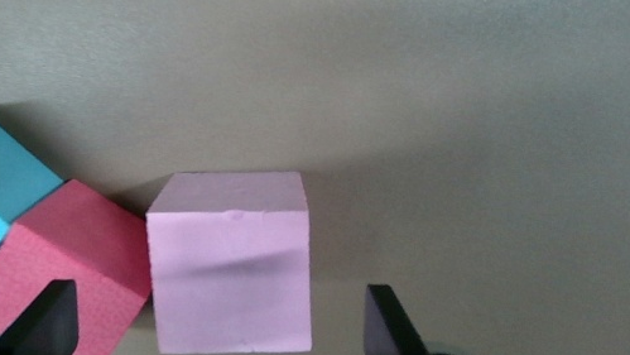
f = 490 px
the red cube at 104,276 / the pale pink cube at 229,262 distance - 50 millimeters
